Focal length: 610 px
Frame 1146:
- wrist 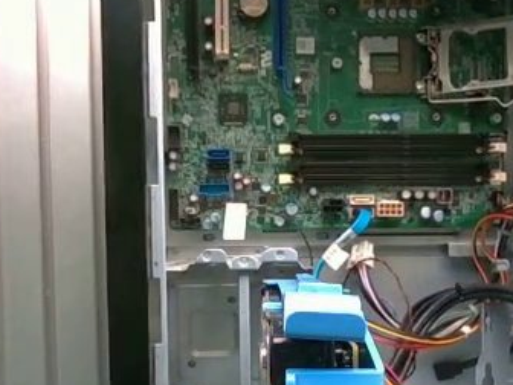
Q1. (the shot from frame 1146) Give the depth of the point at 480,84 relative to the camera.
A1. 16.7in

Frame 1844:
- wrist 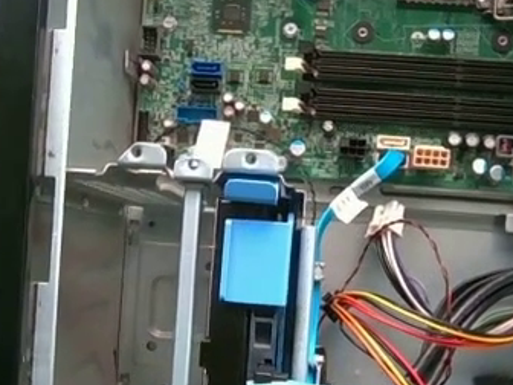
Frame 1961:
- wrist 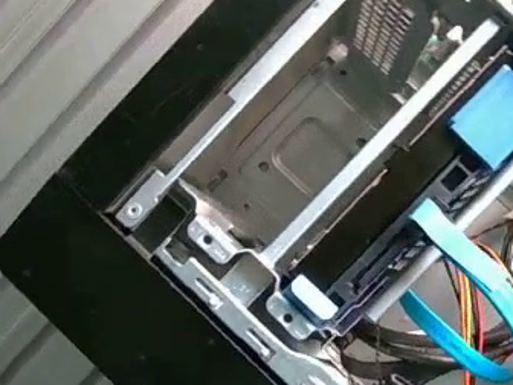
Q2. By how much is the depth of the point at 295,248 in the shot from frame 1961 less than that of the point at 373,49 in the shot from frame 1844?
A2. 5.3in

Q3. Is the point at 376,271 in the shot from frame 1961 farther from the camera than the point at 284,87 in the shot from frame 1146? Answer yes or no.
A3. no

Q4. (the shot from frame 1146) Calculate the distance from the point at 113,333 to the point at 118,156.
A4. 3.2in

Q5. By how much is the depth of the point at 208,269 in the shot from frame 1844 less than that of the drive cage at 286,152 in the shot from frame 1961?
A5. 6.1in

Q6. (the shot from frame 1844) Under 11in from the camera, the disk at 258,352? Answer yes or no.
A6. yes

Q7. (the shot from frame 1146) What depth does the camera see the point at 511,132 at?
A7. 17.6in

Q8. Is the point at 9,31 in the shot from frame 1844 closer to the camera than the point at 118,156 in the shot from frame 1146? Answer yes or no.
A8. yes

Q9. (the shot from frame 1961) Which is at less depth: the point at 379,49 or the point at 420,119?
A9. the point at 420,119

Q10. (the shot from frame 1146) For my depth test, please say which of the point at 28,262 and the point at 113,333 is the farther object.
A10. the point at 28,262

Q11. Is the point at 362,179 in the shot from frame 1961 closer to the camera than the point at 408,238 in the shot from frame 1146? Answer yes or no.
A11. yes

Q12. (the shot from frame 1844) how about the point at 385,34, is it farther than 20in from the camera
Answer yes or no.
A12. no

